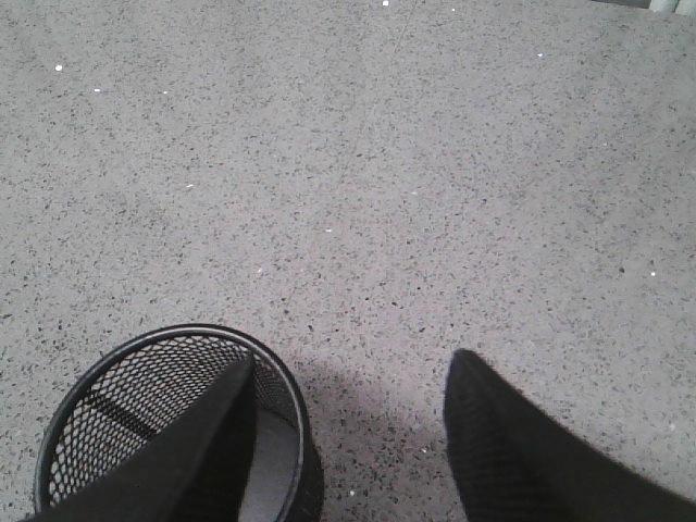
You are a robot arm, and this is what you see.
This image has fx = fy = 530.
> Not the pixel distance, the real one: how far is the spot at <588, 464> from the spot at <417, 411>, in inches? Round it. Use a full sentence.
Measured point to point, the spot at <588, 464> and the spot at <417, 411> are 8 in apart.
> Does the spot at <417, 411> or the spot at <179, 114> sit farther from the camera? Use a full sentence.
Of the spot at <417, 411> and the spot at <179, 114>, the one farther from the camera is the spot at <179, 114>.
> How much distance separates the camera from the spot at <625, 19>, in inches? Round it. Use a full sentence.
Seen from the camera, the spot at <625, 19> lies at a depth of 17 in.
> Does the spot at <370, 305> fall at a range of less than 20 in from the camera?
yes
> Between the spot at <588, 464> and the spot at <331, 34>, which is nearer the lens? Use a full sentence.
Between the spot at <331, 34> and the spot at <588, 464>, the lens is nearest to the spot at <588, 464>.
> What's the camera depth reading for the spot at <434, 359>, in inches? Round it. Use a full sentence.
In this image, the depth of the spot at <434, 359> is roughly 11 in.
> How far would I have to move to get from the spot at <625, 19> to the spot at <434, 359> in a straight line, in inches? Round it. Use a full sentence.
Measured in 3D, the distance from the spot at <625, 19> to the spot at <434, 359> is 14 in.
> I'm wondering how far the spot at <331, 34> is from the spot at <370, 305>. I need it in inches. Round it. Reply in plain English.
Straight-line distance, the spot at <370, 305> to the spot at <331, 34>: 10 in.
